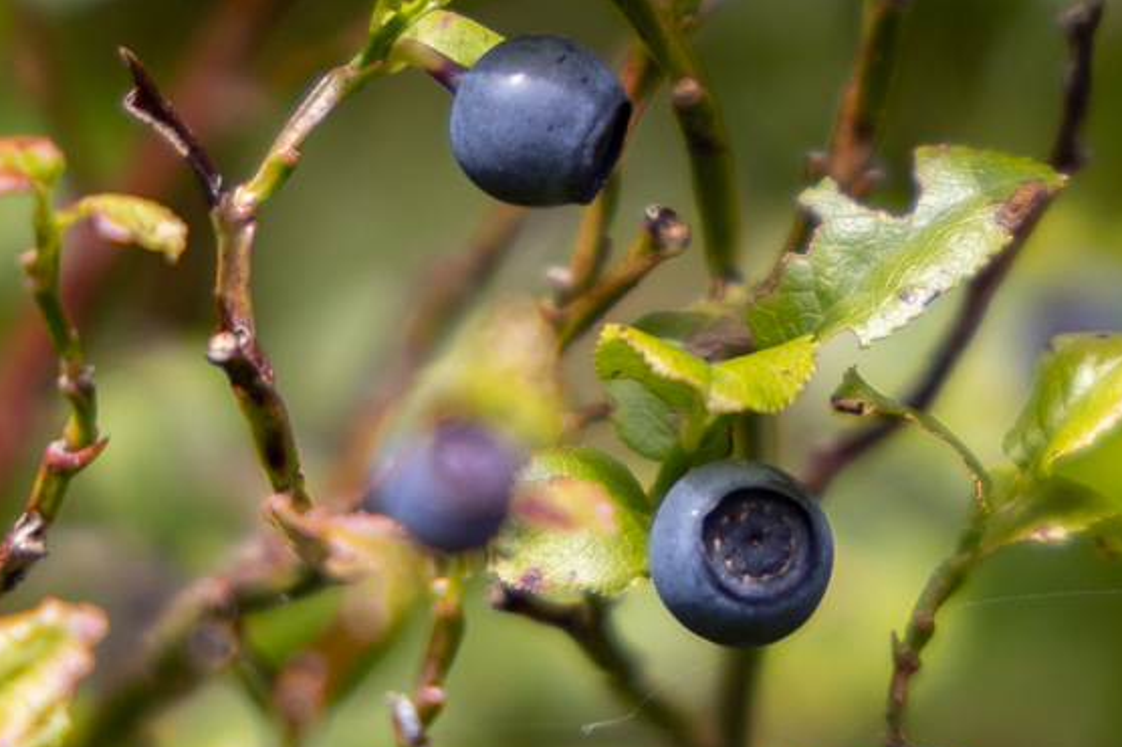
From this vantage point, how far off is the green leaf at pixel (x=903, y=245)? (in centimeters)
Approximately 13.3 centimetres
How far away from the viewer does the small new leaf at pixel (x=1094, y=392) sit? (in centimeters)
Approximately 13.4 centimetres
